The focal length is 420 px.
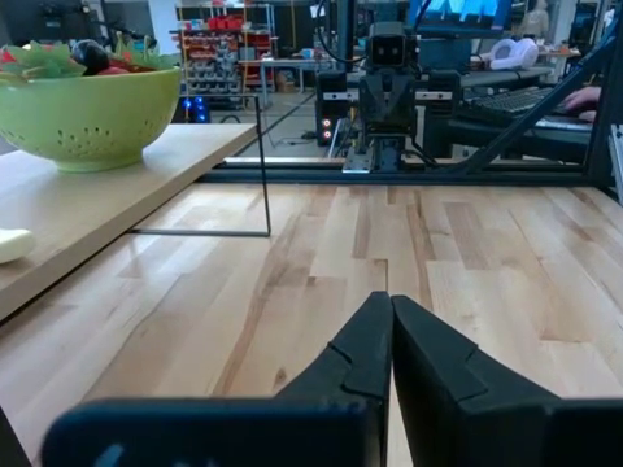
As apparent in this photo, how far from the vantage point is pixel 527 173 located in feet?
1.686

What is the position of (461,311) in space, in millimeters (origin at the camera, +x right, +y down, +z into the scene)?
(113, 59, 306)

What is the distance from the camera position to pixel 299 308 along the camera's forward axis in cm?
32.9

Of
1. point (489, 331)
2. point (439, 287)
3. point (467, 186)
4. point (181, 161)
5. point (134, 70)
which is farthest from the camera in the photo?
point (181, 161)

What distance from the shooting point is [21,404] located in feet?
0.908

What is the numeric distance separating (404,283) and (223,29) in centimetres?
292.6

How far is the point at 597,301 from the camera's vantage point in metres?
0.301

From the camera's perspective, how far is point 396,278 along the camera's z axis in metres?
0.349

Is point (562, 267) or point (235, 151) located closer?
point (562, 267)

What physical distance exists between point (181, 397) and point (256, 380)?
0.047 m

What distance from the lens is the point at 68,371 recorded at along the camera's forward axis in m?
0.296

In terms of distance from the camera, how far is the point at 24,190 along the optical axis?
18.97 inches

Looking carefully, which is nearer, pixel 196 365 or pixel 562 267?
pixel 196 365

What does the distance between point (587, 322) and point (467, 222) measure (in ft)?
0.518

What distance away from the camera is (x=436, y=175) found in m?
0.519

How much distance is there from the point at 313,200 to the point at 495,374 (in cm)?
42.7

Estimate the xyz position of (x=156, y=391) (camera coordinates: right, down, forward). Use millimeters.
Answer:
(-97, 100, 274)
